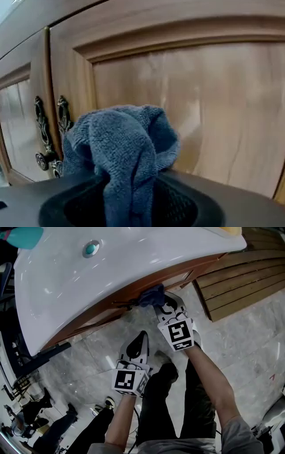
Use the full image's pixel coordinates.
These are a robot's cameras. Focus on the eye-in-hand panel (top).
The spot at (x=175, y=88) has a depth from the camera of 9.8 cm.
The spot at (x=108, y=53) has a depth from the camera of 10.3 cm.
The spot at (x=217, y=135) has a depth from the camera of 9.7 cm.
